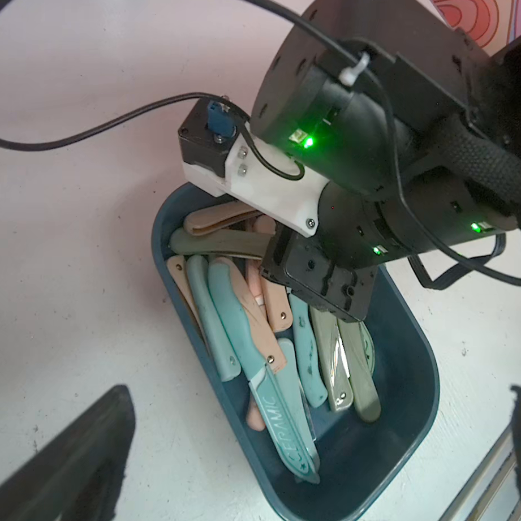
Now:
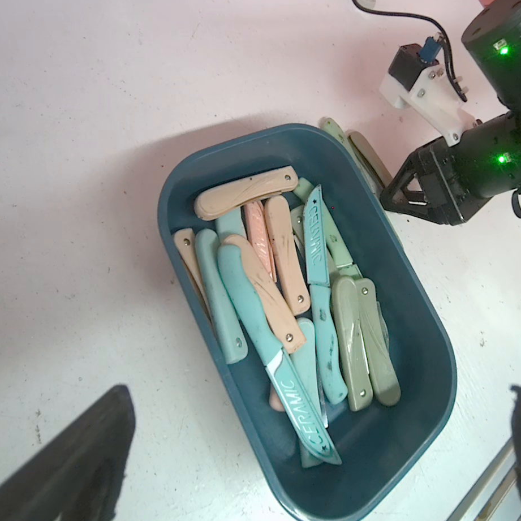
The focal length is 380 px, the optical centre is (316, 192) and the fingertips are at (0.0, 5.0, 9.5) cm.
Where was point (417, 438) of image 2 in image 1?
[400, 448]
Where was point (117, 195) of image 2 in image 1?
[112, 220]
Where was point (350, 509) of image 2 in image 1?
[338, 516]
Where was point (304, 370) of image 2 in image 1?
[285, 385]
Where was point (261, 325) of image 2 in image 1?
[245, 341]
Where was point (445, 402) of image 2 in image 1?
[428, 411]
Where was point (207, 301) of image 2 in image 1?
[199, 320]
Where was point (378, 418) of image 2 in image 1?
[363, 430]
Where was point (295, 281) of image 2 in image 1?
[278, 298]
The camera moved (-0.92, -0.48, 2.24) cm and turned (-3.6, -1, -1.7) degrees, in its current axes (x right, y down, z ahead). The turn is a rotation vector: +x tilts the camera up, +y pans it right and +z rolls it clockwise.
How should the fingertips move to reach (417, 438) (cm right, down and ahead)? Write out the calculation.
In image 1: (400, 448)
Lens distortion: small
With the camera's turn undone = (400, 448) rotated by (3.6, 1, 1.7) degrees = (397, 418)
Parallax in x = 397 - 417 = -20 px
Pixels from centre = 397 - 316 = 81 px
Depth = (focal length × move right - pixels from centre × move ahead) / parallax = (380 × (-0.92) - 81 × 2.24) / (-20) = (-349.6 - 181.44) / (-20) = -531.04 / (-20) = 26.6 cm
Right of the camera ≈ 7.1 cm
Down from the camera ≈ 16.2 cm
Offset = (right, down, depth) - fingertips = (7.1, 16.2, 26.6) - (0.0, 5.0, 9.5) = (7.1, 11.2, 17.1) cm
Between the fingers? no
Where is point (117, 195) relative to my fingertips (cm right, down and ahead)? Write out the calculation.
In image 1: (112, 220)
Lens distortion: small
With the camera's turn undone = (112, 220) rotated by (3.6, 1, 1.7) degrees = (121, 190)
Parallax in y = 190 - 195 = -5 px, too small to triangulate
Estimated depth ≈ 29.5 cm
Right of the camera = (x - centre x) × depth / focal length = (117 - 316) × 29.5 / 380 = -15.4 cm
Down from the camera = (y - centre y) × depth / focal length = (195 - 192) × 29.5 / 380 = 0.2 cm
Offset = (right, down, depth) - fingertips = (-15.4, 0.2, 29.5) - (0.0, 5.0, 9.5) = (-15.4, -4.8, 20.0) cm
Between the fingers? no
